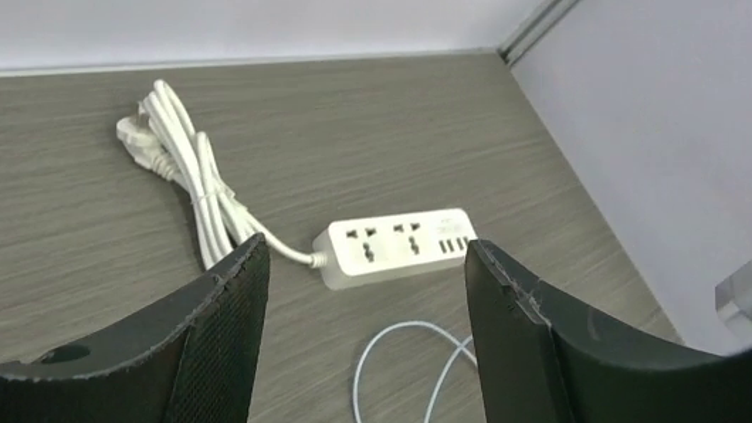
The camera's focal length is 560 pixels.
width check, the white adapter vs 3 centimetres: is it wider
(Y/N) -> Y
